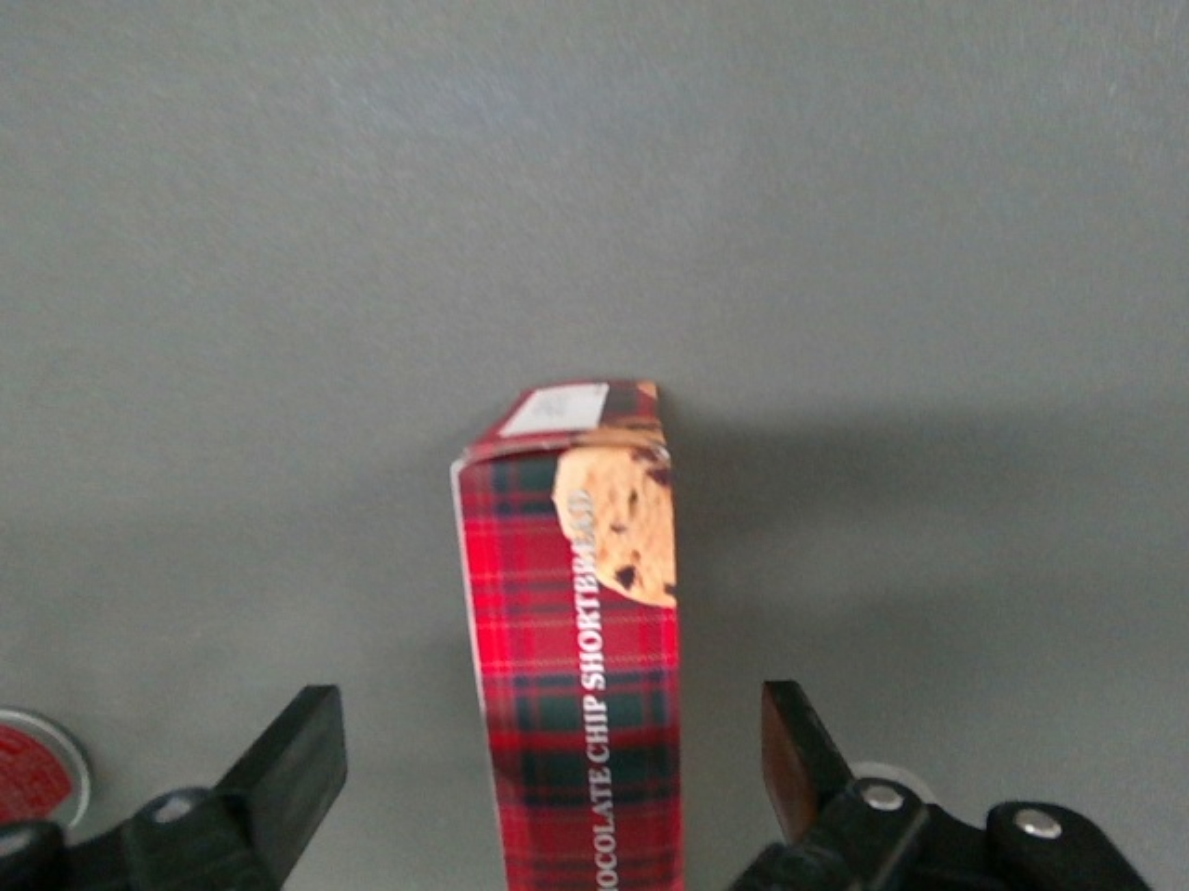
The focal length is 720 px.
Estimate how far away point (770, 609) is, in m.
0.22
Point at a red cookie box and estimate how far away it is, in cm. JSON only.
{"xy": [578, 632], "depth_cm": 13.0}
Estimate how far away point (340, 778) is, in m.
0.15
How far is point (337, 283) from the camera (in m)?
0.20
